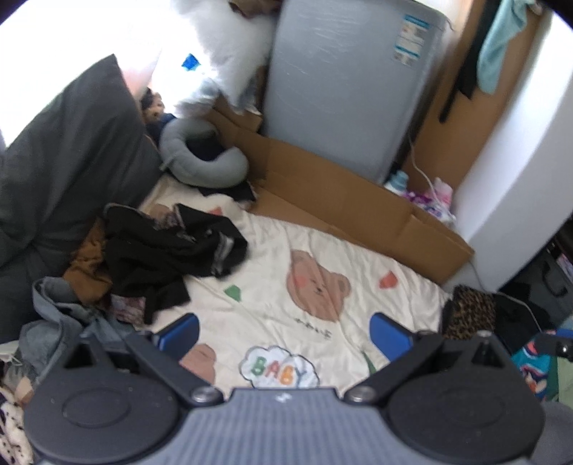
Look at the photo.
Given the surface at (x=150, y=261) and the surface at (x=248, y=192), the farther one from the lens is the surface at (x=248, y=192).
For the surface at (x=358, y=58) versus the surface at (x=293, y=266), closer to the camera is the surface at (x=358, y=58).
From the lens, the surface at (x=280, y=332) is about 58.3 centimeters away.
Relative to the camera, the surface at (x=436, y=249) sits at a depth of 68.0 centimeters.
The image puts the surface at (x=131, y=82) at a depth of 54.7 centimeters.
